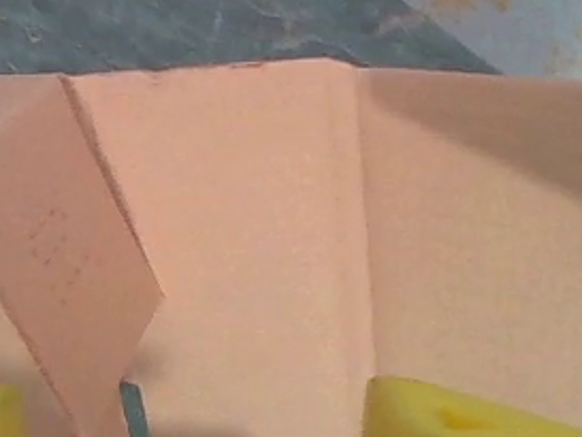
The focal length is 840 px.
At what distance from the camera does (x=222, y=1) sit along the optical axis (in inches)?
17.06

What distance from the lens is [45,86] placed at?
126 mm

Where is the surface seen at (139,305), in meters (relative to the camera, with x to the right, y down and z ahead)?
(-0.027, 0.015, 0.150)

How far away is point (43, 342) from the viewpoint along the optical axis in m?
0.125

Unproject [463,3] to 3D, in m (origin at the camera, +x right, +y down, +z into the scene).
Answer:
(0.097, -0.122, 0.472)

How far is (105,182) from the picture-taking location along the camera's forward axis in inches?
5.40

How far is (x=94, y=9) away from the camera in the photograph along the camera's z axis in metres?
0.397

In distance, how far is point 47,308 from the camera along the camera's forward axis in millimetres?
126

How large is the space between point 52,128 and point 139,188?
0.065 feet

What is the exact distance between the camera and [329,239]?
0.144 meters

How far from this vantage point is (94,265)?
137mm

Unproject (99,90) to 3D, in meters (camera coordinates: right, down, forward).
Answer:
(-0.030, -0.020, 0.128)

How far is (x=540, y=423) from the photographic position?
0.277 feet
